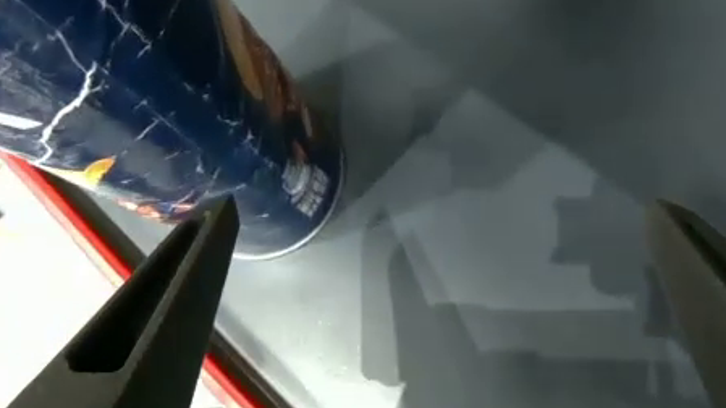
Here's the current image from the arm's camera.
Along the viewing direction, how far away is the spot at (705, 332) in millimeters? approx. 93 mm
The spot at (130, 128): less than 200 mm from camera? yes
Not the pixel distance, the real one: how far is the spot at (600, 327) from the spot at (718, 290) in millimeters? approx. 104 mm
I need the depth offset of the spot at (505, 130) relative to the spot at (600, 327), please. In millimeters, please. approx. 32 mm
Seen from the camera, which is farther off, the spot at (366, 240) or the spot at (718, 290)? the spot at (366, 240)
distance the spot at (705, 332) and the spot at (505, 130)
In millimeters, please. approx. 137 mm
